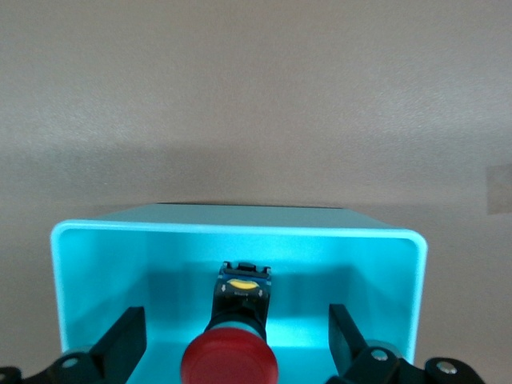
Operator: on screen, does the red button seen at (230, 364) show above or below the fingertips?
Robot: below
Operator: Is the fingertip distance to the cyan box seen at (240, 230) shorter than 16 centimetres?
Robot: yes
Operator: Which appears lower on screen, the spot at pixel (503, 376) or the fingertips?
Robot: the spot at pixel (503, 376)
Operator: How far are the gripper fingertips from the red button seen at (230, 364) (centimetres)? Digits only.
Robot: 5.1
